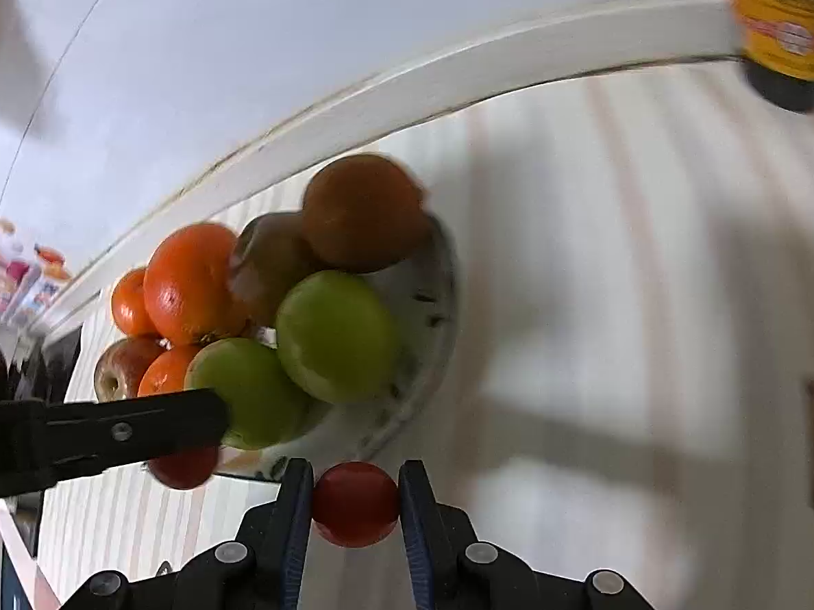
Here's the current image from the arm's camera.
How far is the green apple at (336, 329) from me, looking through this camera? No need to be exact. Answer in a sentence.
The camera sees the green apple at (336, 329) at a depth of 0.16 m.
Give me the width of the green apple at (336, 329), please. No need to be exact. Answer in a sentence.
The breadth of the green apple at (336, 329) is about 0.05 m.
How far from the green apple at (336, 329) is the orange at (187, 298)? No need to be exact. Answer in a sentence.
The segment joining the orange at (187, 298) and the green apple at (336, 329) has a length of 0.11 m.
